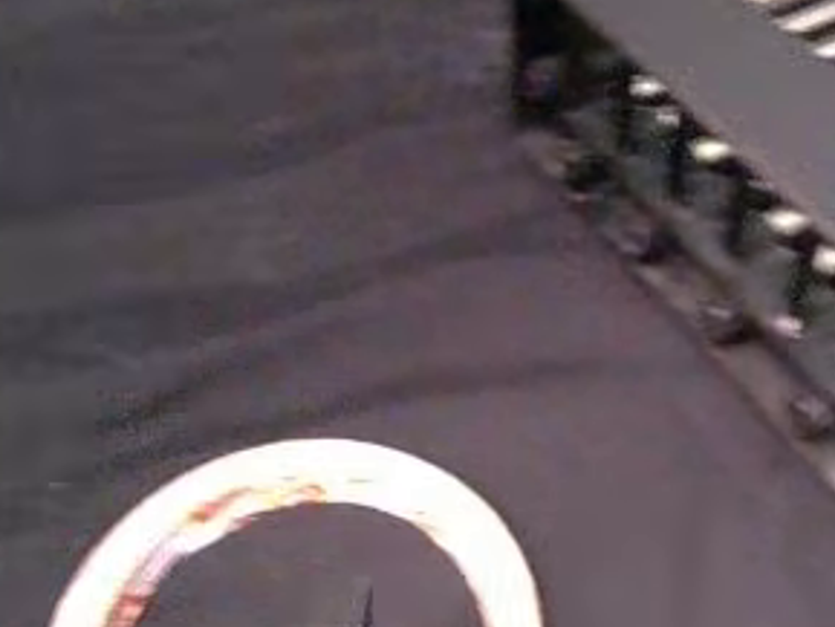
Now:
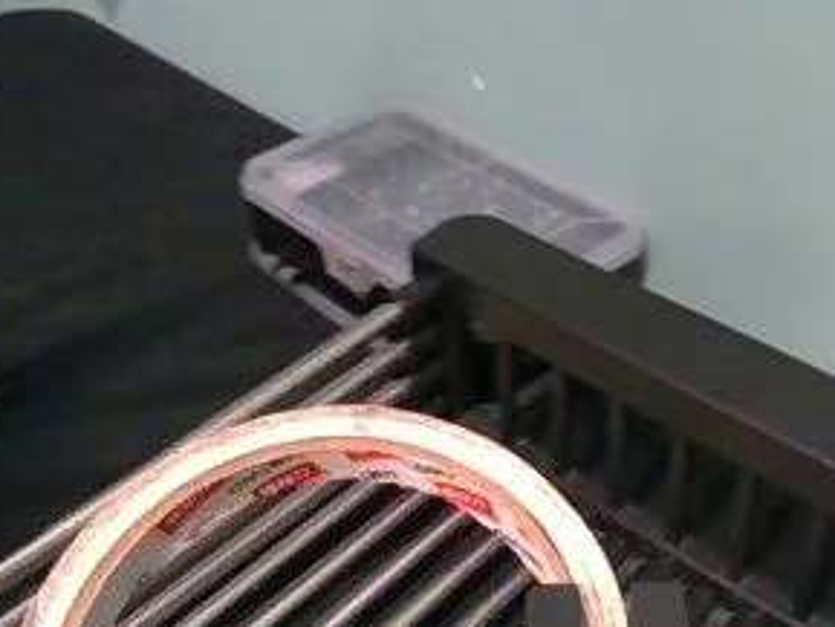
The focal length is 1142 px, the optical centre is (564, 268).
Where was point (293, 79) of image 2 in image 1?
out of view
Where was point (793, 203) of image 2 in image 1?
out of view
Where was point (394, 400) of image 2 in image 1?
out of view
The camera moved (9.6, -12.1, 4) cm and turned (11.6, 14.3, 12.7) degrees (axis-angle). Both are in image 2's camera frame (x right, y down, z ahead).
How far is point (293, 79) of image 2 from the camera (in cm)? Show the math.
Same point in image 1: out of view, so can't triangulate
Estimated depth ≈ 60.5 cm
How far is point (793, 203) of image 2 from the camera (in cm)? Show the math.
Same point in image 1: out of view, so can't triangulate
Estimated depth ≈ 39.6 cm
